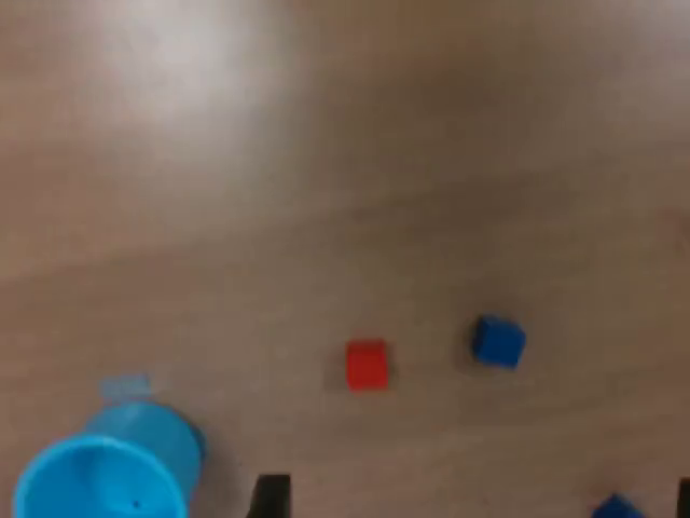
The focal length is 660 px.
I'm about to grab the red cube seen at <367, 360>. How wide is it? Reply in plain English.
I'd say 2.5 centimeters.
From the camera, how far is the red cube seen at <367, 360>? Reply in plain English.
Around 41.0 centimeters.
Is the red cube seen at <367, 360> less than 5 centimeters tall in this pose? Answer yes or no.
yes
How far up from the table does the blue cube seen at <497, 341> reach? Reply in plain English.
I'd say 2.4 centimeters.
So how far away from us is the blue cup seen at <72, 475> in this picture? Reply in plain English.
Around 42.7 centimeters.
